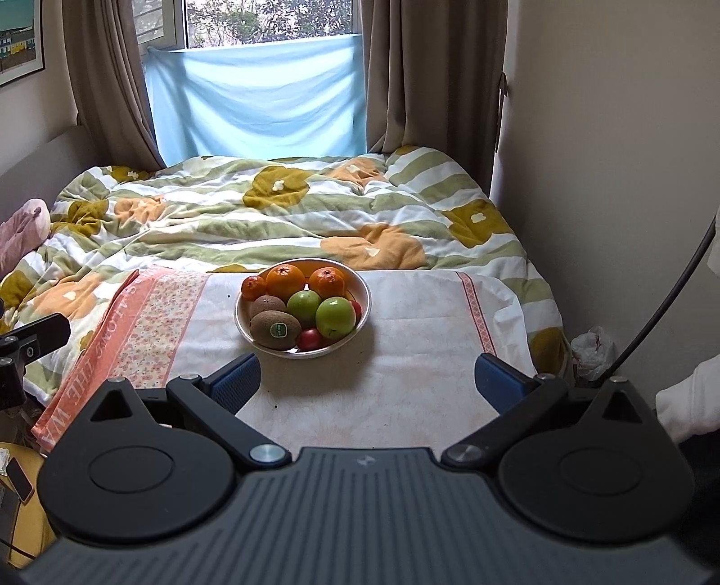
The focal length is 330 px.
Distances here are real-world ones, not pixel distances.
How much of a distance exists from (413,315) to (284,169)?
905mm

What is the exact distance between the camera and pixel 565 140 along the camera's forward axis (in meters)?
0.895

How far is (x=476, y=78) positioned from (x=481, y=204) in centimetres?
66.3

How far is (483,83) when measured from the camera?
1.254 meters

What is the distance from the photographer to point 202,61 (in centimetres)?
128.5

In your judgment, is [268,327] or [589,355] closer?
[268,327]

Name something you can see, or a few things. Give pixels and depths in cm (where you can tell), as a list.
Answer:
- floral duvet (270, 216): 105.4 cm
- bowl (360, 315): 47.4 cm
- pink floral band (153, 324)
- white cloth (405, 351): 45.3 cm
- blue sheet (257, 98): 144.9 cm

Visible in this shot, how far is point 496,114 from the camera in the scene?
51.37 inches

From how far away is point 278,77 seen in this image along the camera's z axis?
1.393m

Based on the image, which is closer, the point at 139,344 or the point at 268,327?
the point at 268,327

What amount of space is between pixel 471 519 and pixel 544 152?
1280 mm

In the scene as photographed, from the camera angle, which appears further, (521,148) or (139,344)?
(521,148)

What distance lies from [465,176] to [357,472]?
1256mm

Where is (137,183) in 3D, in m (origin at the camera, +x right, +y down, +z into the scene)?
(-1.039, -0.427, 1.247)

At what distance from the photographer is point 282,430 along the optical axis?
358mm

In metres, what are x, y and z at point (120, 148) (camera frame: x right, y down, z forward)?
(-1.282, -0.677, 1.328)

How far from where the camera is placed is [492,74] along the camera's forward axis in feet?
3.952

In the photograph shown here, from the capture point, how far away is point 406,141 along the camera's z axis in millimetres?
1330
